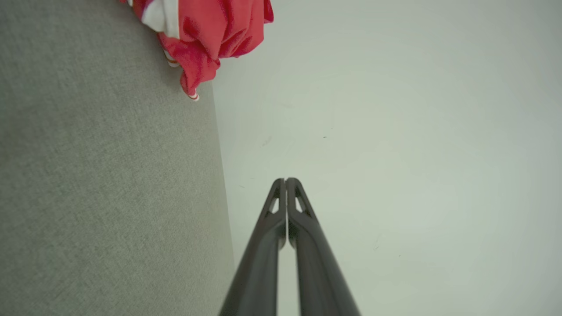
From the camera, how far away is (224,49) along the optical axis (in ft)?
0.713

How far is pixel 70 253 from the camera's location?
0.120m

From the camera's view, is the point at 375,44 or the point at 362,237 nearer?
the point at 375,44

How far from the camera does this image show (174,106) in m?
0.226

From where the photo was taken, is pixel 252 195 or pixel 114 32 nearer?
pixel 114 32

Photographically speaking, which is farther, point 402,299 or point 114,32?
point 402,299

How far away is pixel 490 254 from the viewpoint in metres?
0.845

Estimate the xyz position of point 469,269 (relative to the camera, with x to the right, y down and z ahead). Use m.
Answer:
(0.808, 0.441, 0.886)

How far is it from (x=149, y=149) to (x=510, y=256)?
1.336m

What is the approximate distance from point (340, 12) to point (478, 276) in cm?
119.8

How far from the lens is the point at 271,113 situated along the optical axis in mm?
587

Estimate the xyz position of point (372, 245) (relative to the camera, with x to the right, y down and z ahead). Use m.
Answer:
(0.352, 0.300, 0.822)

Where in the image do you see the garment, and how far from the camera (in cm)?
(206, 30), 16.0 cm

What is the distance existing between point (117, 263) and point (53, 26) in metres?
0.155

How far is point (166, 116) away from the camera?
21.1cm

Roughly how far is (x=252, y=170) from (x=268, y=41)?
356mm

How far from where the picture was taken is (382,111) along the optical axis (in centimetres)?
58.4

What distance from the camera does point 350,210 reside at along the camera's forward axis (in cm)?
74.3
